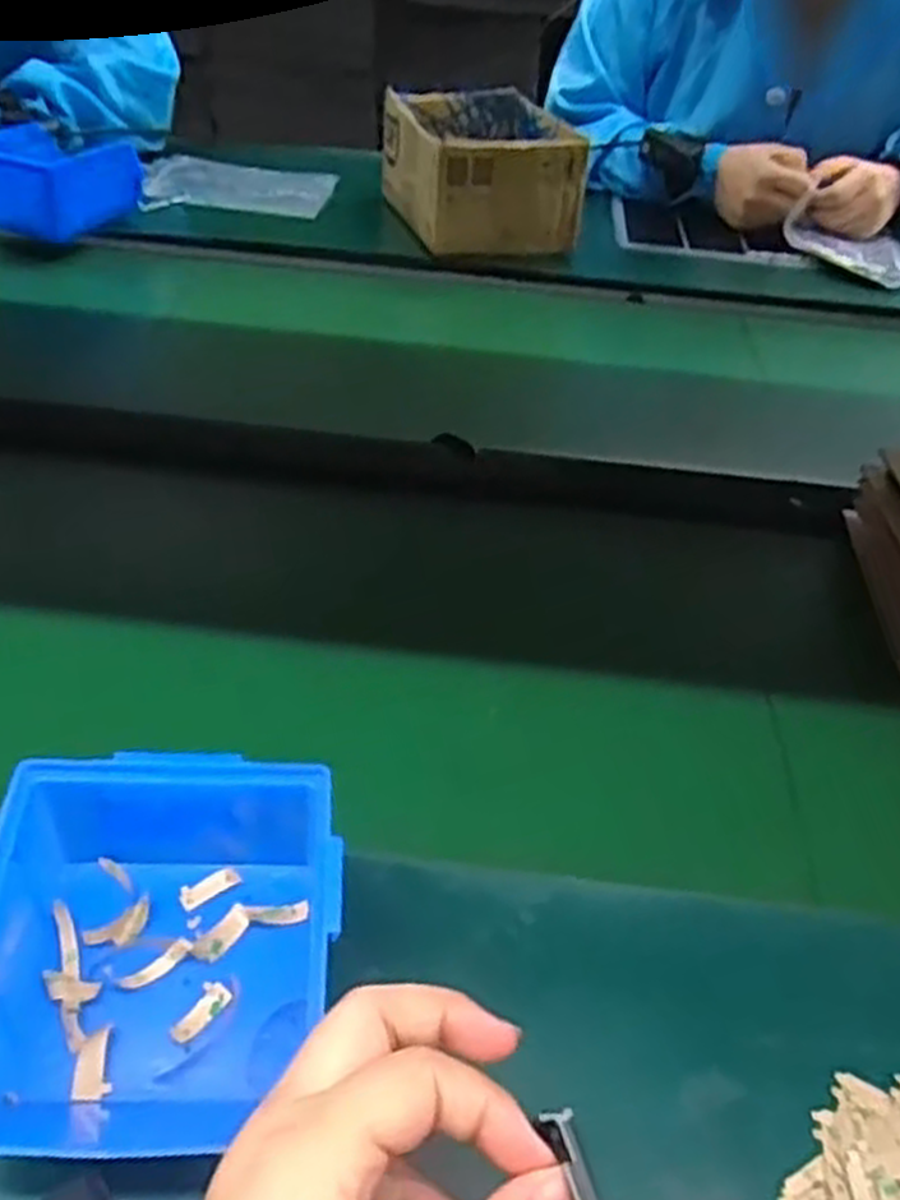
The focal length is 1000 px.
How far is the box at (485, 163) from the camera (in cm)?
101.0
